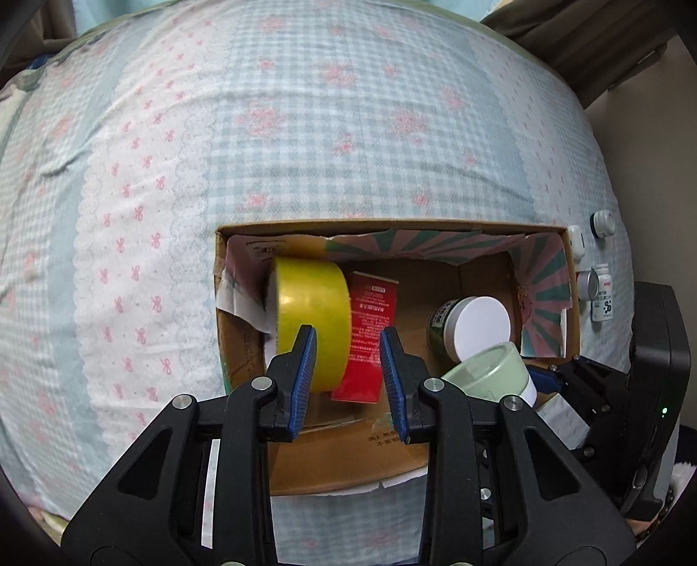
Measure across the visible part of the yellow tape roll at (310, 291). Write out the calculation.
Actual size ≈ 4.4 cm
Edges: (276, 327), (351, 319)
Size in the image = √((351 − 276)² + (327 − 319)²) = 75 px
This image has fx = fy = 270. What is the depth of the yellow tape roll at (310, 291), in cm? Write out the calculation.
Depth = focal length × actual size ÷ size in the image = 270 × 4.4 ÷ 75 = 15.8 cm
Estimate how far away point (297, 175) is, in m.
0.249
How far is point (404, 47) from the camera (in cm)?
30.7
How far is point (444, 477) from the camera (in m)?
0.043
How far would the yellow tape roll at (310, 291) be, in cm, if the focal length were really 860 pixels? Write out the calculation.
Depth = focal length × actual size ÷ size in the image = 860 × 4.4 ÷ 75 = 50.5 cm
